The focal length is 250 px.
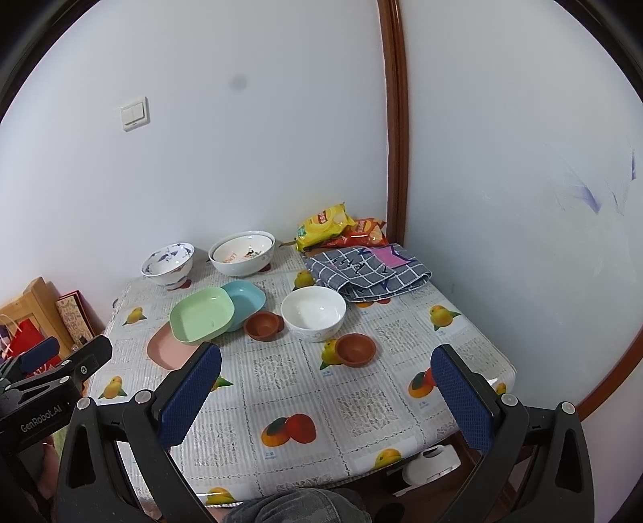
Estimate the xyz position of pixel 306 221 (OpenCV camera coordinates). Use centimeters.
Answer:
(-6.2, -15.8, 73.6)

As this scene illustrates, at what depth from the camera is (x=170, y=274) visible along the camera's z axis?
0.558 metres

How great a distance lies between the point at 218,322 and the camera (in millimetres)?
457

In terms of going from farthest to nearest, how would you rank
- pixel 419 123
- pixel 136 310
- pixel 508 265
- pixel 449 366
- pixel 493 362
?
pixel 419 123, pixel 136 310, pixel 508 265, pixel 493 362, pixel 449 366

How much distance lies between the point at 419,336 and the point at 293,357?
246 mm

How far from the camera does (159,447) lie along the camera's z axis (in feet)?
0.143

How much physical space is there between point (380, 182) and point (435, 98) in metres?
0.363

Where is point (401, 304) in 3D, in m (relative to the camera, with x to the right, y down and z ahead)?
(0.168, 0.067, 0.534)

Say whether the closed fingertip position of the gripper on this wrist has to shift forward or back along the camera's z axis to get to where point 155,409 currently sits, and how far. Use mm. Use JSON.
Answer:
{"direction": "back", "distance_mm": 71}

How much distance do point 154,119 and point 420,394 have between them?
0.903 meters

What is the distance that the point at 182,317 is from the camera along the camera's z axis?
46.6 centimetres

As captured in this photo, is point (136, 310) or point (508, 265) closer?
point (508, 265)

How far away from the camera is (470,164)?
0.489 meters

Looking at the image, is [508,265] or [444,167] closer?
[508,265]

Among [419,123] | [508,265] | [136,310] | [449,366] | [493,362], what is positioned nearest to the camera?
[449,366]

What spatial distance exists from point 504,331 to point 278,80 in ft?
2.960

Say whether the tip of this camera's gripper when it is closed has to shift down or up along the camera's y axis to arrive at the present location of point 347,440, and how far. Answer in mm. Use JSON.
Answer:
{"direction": "down", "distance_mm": 201}

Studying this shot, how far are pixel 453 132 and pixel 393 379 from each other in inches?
23.59

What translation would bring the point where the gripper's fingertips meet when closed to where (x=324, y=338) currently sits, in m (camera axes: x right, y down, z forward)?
(-0.006, 0.078, 0.307)

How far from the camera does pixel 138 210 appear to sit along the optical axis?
58.6cm

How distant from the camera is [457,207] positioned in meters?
0.582

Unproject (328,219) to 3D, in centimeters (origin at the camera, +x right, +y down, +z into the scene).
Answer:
(0.5, -15.8, 70.0)

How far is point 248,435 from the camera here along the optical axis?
302mm

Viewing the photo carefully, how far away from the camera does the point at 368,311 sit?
0.521m

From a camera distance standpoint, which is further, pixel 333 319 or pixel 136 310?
pixel 136 310

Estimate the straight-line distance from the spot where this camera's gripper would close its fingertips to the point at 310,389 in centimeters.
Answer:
28.8

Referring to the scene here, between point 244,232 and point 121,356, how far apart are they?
51.2 cm
